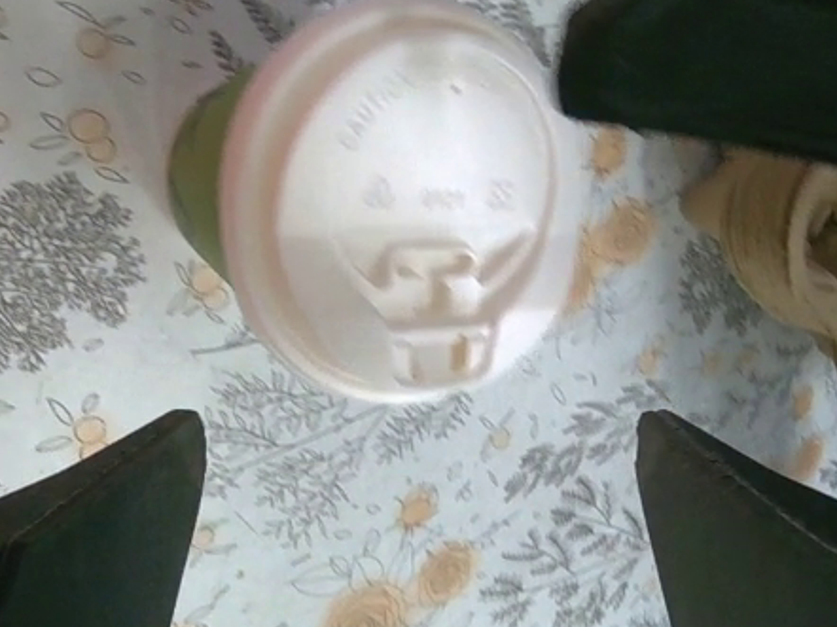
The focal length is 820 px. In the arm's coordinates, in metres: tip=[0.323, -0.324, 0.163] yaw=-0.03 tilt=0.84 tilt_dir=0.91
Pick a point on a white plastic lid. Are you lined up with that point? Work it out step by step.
White plastic lid: pixel (400, 175)
Going straight down, the gripper lands at: (348, 377)
Gap right in the image ≈ 0.011 m
Gap up in the image ≈ 0.042 m
Image right, in the arm's axes = (cos(yaw), sin(yaw)) = (cos(-0.03), sin(-0.03)) = (1.000, -0.030)
Image up, in the arm's axes = (-sin(yaw), cos(yaw)) = (0.030, 1.000)
Move = gap right * image right + gap up * image up = 0.011 * (1.000, -0.030) + 0.042 * (0.030, 1.000) = (0.012, 0.042) m
New position = tip + move = (0.323, -0.324) + (0.012, 0.042) = (0.335, -0.282) m
Distance to move = sqrt(0.012^2 + 0.042^2) = 0.044 m
Lined up (within 0.02 m)? 0.044 >= 0.02, so no
